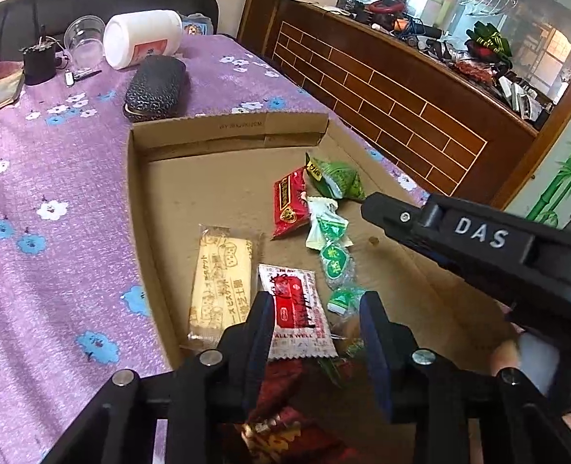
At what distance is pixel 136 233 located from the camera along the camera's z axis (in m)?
0.16

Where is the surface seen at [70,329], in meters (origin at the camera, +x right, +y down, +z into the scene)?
(-0.128, 0.057, 0.137)

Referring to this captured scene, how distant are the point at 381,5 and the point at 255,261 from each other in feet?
3.42

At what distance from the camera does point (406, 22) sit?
734mm

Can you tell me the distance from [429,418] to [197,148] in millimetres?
263

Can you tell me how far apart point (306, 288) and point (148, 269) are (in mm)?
93

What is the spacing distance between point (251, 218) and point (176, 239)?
60mm

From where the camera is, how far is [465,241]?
8.8cm

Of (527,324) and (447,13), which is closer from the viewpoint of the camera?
(527,324)

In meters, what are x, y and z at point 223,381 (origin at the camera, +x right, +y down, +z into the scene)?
(-0.018, 0.041, 0.075)

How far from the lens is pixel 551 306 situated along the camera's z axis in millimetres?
60

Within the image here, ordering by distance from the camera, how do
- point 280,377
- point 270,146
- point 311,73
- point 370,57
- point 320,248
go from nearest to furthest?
1. point 280,377
2. point 320,248
3. point 270,146
4. point 370,57
5. point 311,73

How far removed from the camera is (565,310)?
5.4 centimetres

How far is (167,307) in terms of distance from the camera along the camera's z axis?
16.5 cm

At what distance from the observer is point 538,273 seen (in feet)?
0.20

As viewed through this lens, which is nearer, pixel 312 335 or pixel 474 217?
pixel 474 217

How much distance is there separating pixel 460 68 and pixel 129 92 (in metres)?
0.81

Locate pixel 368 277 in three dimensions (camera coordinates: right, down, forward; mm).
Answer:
(61, 34, 218)

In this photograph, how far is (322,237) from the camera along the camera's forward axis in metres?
0.21

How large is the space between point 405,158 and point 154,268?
0.85 m

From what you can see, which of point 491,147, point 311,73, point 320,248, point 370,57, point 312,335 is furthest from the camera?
point 311,73

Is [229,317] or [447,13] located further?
[447,13]

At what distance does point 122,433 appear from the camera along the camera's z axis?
0.05 metres
